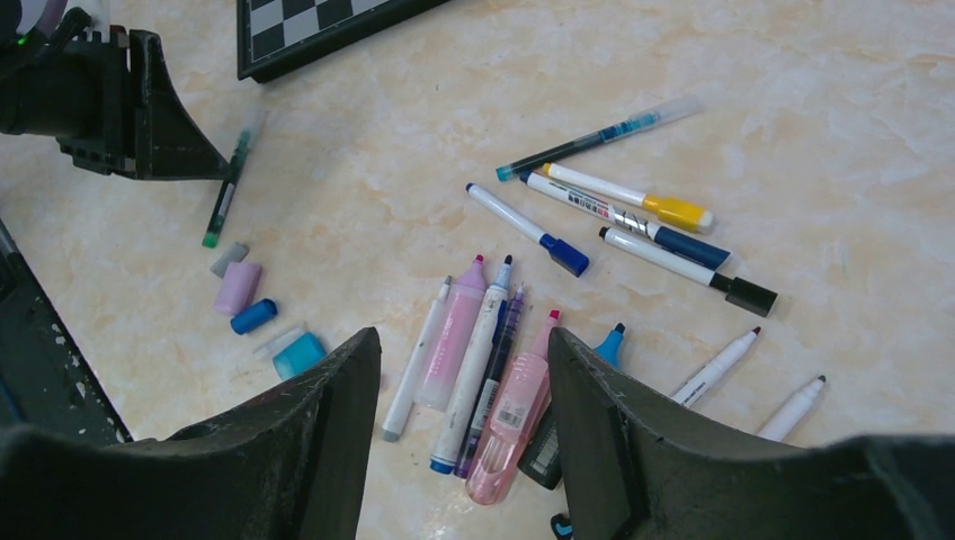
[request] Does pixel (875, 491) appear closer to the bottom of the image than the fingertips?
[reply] yes
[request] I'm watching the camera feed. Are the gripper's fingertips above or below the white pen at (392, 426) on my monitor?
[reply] above
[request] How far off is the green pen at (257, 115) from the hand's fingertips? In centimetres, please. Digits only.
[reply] 40
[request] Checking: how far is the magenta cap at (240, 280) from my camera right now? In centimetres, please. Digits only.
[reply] 37
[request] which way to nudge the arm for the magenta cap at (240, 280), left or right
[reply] left
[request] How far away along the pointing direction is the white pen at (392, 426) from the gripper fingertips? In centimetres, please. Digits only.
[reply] 4
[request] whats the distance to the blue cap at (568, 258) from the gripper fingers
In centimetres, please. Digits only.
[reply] 17
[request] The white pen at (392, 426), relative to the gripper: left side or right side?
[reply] left
